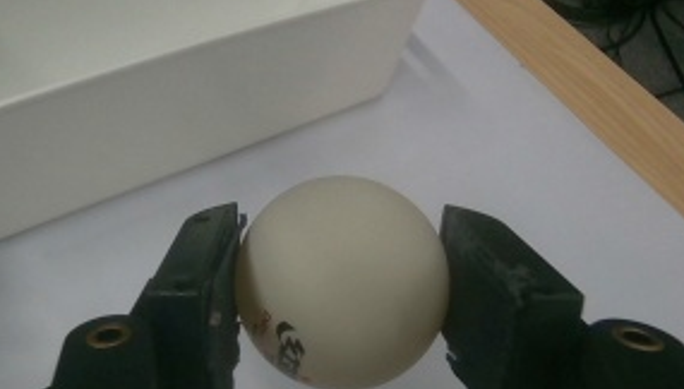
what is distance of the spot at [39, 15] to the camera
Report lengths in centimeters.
Its depth is about 26.0 centimeters.
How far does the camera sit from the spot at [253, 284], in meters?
Its depth is about 0.087 meters.
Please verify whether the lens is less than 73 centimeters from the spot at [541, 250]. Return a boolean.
True
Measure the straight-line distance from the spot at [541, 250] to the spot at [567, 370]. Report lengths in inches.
About 9.7 inches.
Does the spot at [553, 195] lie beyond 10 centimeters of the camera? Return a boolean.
True
